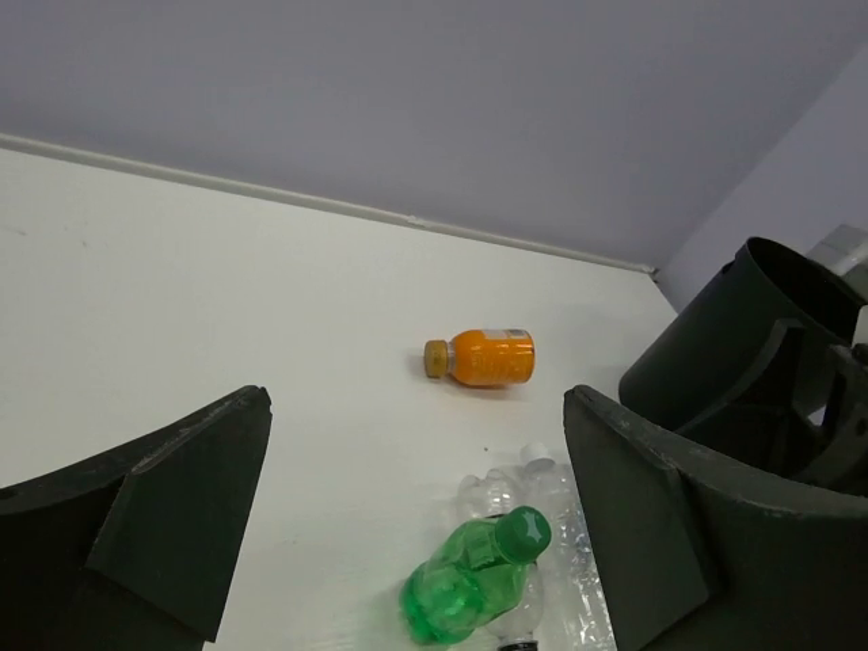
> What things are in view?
An orange bottle, a green bottle, clear plastic bottles, a black container and dark gripper jaws are in view on or around a white table.
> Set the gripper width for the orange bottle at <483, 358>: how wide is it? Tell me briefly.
About 62 millimeters across.
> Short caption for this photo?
Gripper over bottles on a white table
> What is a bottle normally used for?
It is normally used to hold liquids, such as drinks.
